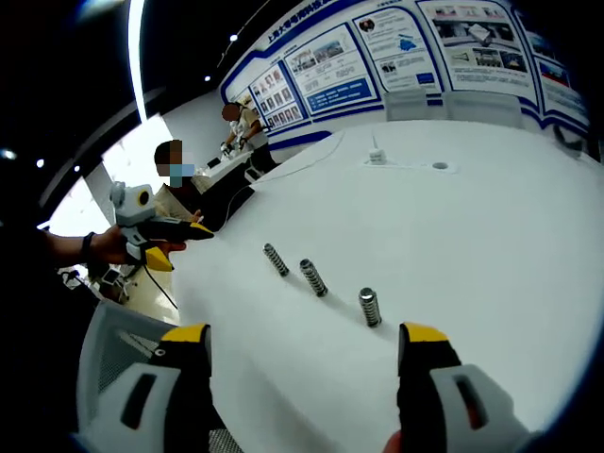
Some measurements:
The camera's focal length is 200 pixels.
The depth of the point at (174, 262) is 52.8 cm.
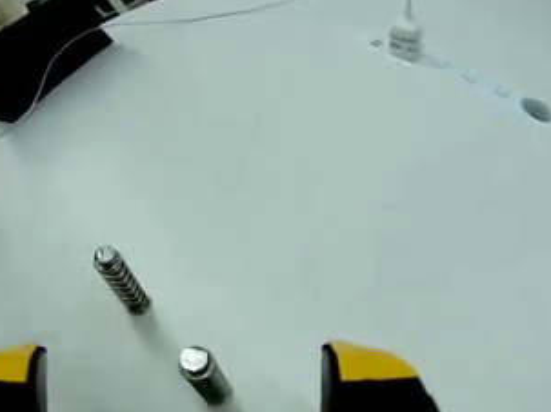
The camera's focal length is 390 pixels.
The depth of the point at (73, 236) is 26.7 cm.
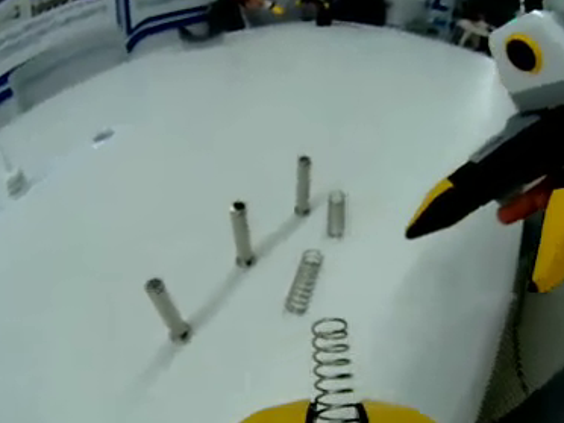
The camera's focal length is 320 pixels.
The depth of the point at (185, 256) is 27.0 cm.
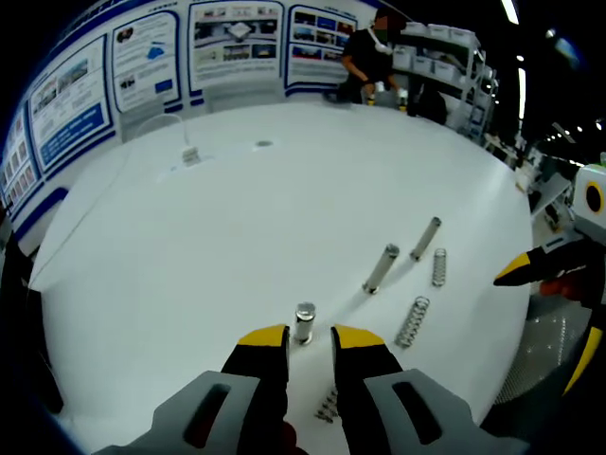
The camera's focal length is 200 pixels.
The depth of the point at (225, 371) is 6.2 cm.
